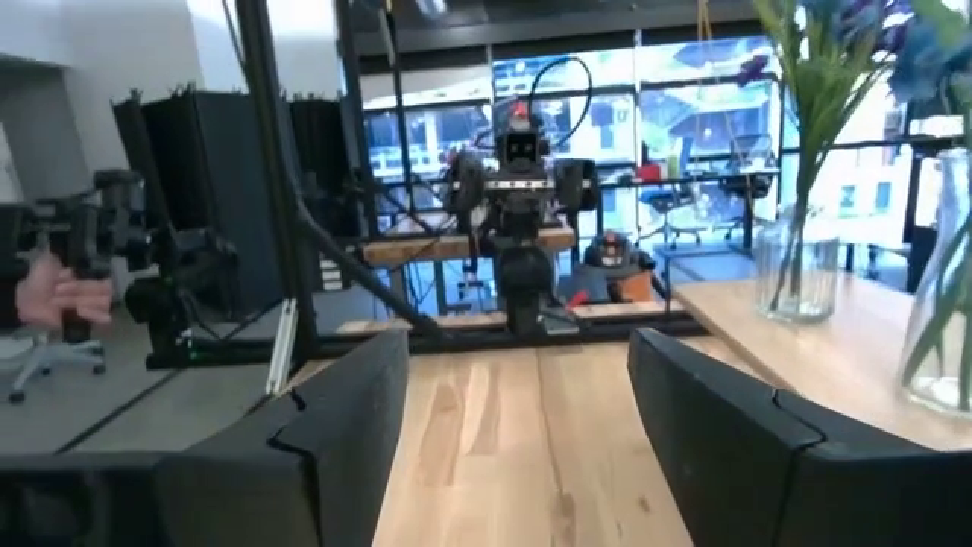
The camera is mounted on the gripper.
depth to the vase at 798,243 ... 40.6 cm
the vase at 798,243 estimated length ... 9.5 cm
